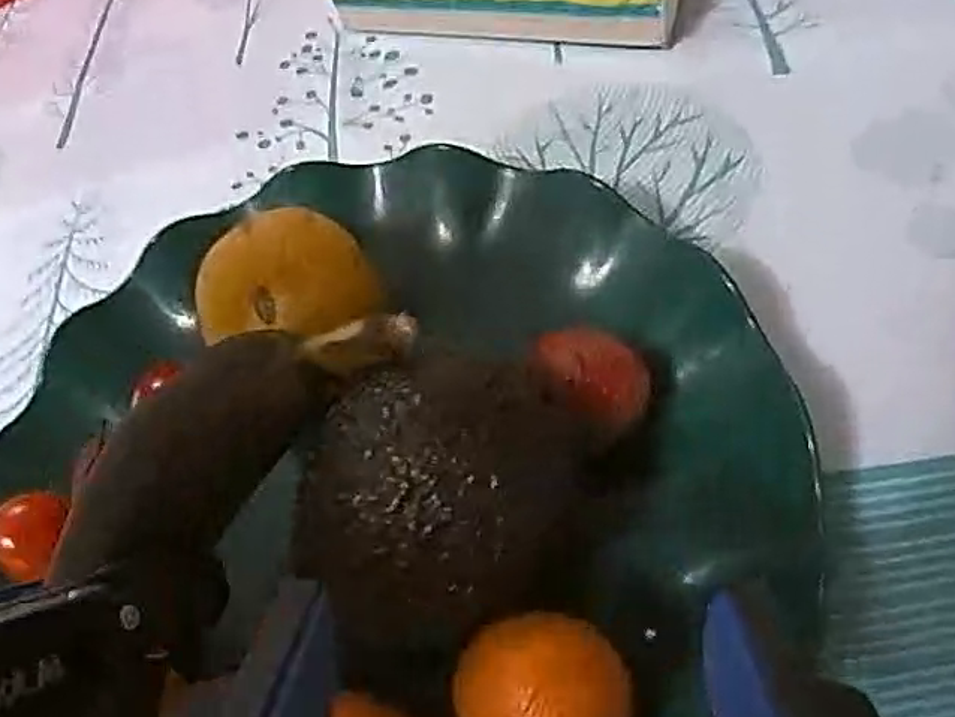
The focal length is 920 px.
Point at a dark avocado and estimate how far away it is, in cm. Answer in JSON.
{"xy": [446, 472], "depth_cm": 18.0}
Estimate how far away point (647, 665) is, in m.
0.196
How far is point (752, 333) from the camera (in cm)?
21.9
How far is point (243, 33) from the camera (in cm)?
36.5
